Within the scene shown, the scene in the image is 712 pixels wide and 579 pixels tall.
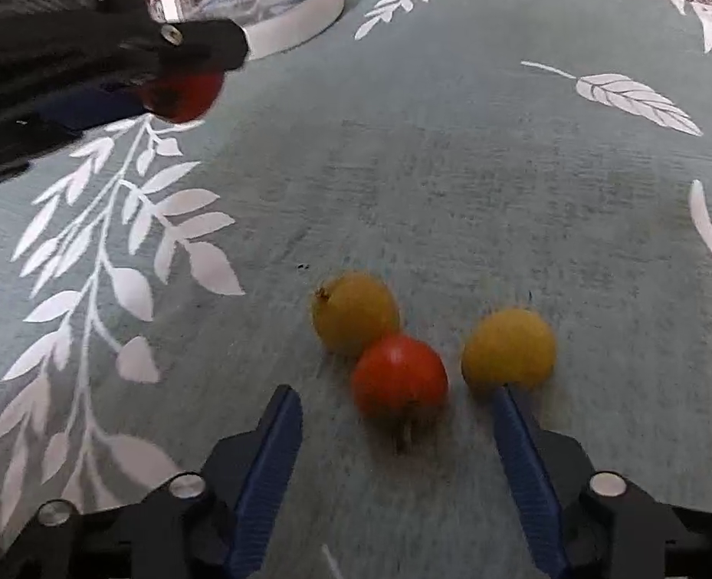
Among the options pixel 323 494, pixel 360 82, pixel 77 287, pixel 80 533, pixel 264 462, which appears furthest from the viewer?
pixel 360 82

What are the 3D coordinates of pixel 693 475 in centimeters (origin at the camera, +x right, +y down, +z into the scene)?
(9.3, 5.4, 10.0)

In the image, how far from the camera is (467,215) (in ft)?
0.589

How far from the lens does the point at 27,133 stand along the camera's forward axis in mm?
120

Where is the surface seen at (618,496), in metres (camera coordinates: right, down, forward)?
(0.045, 0.037, 0.068)

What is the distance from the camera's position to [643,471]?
10.7 centimetres

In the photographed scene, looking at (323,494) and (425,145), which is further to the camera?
(425,145)

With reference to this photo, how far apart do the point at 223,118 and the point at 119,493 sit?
22.1cm

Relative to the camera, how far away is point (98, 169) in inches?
10.77

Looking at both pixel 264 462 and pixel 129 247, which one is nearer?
pixel 264 462

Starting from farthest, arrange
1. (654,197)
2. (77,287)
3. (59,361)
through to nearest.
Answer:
(77,287), (59,361), (654,197)

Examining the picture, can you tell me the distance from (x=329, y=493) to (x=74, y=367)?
0.128m

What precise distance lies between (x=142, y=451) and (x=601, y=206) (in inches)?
7.65

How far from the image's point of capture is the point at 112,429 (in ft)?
0.510

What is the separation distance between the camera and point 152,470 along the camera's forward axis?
14.2 cm

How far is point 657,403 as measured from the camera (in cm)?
11.7

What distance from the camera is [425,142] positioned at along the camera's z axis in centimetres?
21.2

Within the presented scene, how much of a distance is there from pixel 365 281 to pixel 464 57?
0.189 m

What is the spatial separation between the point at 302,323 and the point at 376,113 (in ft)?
0.422

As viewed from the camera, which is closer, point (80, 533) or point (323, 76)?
point (80, 533)

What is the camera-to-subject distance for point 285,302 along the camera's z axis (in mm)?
175

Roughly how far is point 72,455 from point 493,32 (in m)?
0.334

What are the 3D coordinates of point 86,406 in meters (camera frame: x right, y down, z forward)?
(-0.110, 0.047, 0.164)
